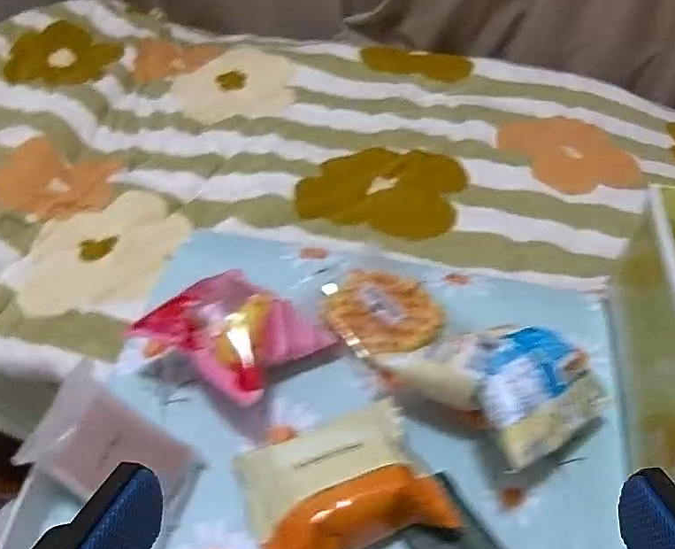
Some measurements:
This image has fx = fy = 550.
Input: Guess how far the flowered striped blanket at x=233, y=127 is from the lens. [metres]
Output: 1.006 metres
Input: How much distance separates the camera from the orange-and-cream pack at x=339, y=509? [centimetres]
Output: 26.6 centimetres
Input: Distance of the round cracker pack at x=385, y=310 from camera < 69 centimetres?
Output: yes
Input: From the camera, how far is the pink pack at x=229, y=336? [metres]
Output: 0.341 metres
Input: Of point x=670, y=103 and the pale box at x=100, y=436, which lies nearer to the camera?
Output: the pale box at x=100, y=436
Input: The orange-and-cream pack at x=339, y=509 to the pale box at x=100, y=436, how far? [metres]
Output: 0.151 metres
